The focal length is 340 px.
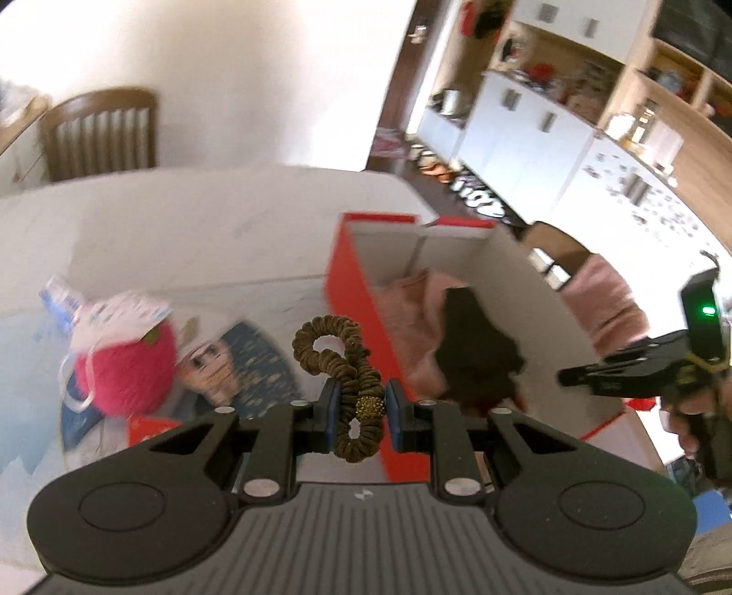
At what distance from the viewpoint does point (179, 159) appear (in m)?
1.054

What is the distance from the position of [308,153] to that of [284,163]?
0.103 m

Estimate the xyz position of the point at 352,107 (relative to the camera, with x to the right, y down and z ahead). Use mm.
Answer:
(-39, -770, 1179)

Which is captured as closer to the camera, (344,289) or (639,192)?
(344,289)

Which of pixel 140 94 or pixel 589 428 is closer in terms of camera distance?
pixel 589 428

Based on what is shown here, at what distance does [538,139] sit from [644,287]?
43.53 inches

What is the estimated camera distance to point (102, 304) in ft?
0.779

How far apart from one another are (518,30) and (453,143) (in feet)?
3.682

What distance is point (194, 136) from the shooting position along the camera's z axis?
101.7 centimetres

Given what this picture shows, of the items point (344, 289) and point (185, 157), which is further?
point (185, 157)

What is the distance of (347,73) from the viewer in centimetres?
105.8

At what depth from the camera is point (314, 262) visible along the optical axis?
16.89 inches

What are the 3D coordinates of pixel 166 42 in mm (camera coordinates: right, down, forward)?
(-624, -838, 713)

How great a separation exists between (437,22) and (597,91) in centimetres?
150.6

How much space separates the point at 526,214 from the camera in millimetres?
2002

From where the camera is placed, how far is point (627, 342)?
0.509 metres

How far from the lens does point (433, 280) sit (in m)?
0.380

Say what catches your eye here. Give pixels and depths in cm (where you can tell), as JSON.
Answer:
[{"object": "brown hair tie", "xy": [349, 366]}, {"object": "red box", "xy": [361, 293], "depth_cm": 27.8}, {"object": "counter", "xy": [182, 228], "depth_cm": 41.3}]
